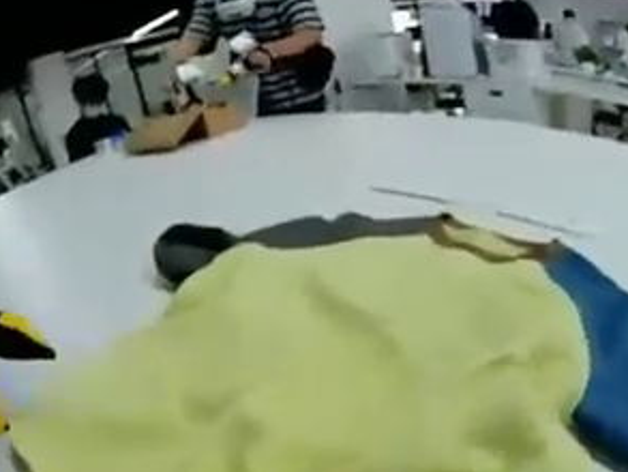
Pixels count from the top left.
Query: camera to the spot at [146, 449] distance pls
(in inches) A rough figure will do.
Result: Around 9 inches
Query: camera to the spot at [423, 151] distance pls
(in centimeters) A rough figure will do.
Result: Around 74 centimeters
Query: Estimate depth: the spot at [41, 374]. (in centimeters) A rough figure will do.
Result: Around 31 centimeters
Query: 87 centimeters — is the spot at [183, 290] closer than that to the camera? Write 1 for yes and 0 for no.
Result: 1
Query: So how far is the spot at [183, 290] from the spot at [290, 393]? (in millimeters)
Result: Around 146 millimeters
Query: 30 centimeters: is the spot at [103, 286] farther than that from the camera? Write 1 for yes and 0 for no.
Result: 1
